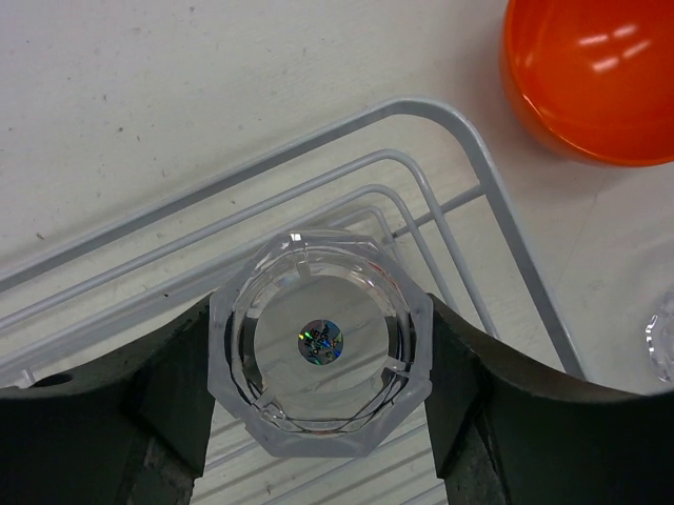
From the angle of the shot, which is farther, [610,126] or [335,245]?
[610,126]

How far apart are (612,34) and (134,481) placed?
26.8 centimetres

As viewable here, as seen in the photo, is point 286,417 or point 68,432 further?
point 286,417

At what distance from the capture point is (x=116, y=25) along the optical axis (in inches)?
9.01

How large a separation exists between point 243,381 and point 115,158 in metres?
0.171

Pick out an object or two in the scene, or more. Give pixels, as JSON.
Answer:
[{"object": "clear glass cup", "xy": [315, 316]}]

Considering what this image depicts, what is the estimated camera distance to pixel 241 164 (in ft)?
0.746

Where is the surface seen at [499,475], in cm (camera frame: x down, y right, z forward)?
(4.2, 3.0, 7.7)

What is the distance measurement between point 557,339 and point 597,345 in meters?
0.023

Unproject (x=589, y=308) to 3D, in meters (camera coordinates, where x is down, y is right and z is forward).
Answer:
(0.030, 0.138, 0.229)

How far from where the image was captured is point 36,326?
0.222m

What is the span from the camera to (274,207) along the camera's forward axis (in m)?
0.227

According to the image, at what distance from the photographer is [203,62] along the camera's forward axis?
0.229 m

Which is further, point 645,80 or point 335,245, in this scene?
point 645,80

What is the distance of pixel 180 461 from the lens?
101 mm

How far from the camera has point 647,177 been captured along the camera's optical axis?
0.232 metres

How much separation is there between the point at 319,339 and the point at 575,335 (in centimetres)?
17.5

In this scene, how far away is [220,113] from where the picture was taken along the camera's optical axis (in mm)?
228
